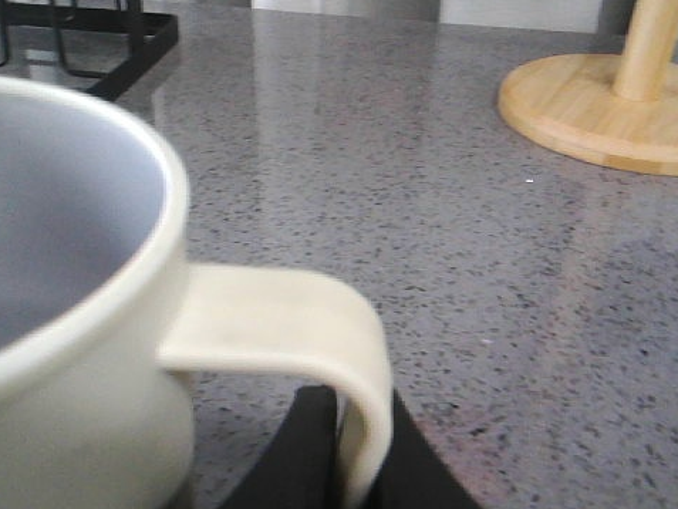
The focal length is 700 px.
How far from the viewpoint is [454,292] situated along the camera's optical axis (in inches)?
9.22

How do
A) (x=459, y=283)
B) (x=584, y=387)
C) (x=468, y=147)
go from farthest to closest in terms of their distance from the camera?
1. (x=468, y=147)
2. (x=459, y=283)
3. (x=584, y=387)

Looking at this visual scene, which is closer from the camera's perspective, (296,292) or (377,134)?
(296,292)

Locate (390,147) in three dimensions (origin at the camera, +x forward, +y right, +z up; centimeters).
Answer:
(32.6, 2.4, 5.0)

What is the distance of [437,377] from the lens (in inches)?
7.85

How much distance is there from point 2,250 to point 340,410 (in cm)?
6.2

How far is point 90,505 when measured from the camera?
0.263 feet

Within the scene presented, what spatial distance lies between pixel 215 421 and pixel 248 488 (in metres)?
0.104

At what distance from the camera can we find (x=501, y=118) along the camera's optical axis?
1.175 feet

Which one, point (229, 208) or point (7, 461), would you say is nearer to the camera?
point (7, 461)

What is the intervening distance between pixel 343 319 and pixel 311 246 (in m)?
0.170

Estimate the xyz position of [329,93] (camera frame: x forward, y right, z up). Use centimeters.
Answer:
(38.0, -0.5, 8.7)

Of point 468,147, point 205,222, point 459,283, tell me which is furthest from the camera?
point 468,147

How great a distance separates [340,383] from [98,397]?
0.025 m

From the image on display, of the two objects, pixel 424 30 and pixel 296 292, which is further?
pixel 424 30

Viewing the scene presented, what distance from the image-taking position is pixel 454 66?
42.2cm

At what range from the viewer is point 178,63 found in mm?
408

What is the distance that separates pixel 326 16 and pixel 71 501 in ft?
1.544

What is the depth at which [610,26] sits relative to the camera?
0.483 meters

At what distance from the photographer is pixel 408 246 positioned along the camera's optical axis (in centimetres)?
25.6

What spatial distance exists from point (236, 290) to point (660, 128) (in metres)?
0.297

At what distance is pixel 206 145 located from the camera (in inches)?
12.56

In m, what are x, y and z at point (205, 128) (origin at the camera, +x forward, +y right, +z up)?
(0.334, -0.063, 0.060)
